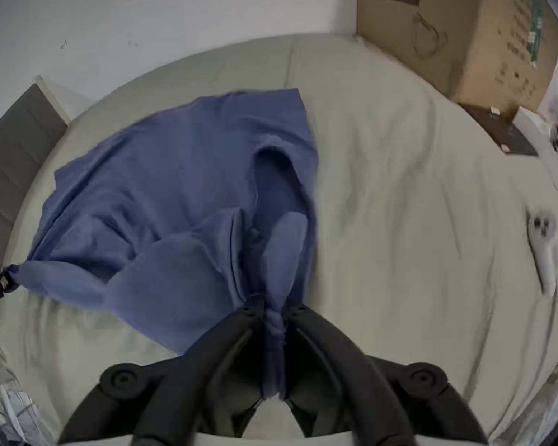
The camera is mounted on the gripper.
Between the shirt @ x=168, y=193 and the surface at x=338, y=383, the one that lies farther from the camera is the shirt @ x=168, y=193.
The shirt @ x=168, y=193 lies at a distance from the surface at x=307, y=104 of about 24 cm.
The surface at x=226, y=331 appears at a camera distance of 7 cm.
From where the picture was taken, the surface at x=184, y=68 is about 49 cm away.
